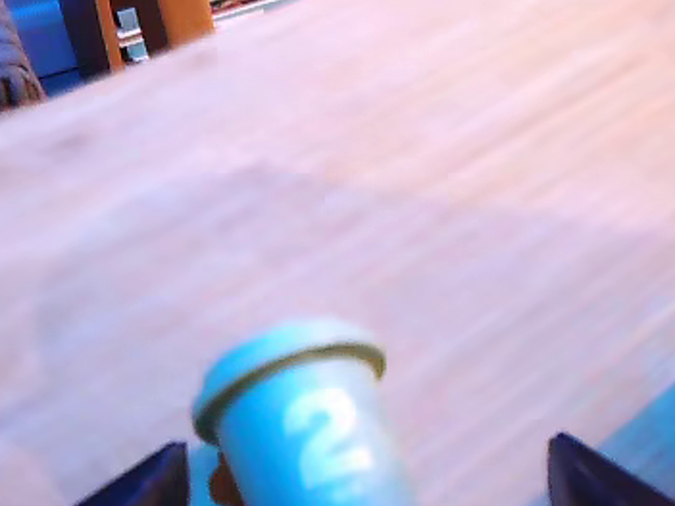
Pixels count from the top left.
Where along the depth axis is point [593, 4], counting from the camera? A rough figure will do.
=> About 11in.
Where along the depth axis is the bench located at [518, 170], counting from the camera? A rough figure will do.
=> About 9in.
Where along the depth axis is point [175, 422], counting from the camera? A rough figure will do.
=> About 7in.
Where along the depth axis is point [504, 102], counting from the camera? A rough figure will do.
=> About 10in.
Where along the depth axis is point [458, 270], counting from the camera? A rough figure will do.
=> About 8in.
Where along the depth axis is point [418, 18], counting from the camera? A rough figure will do.
=> About 11in.
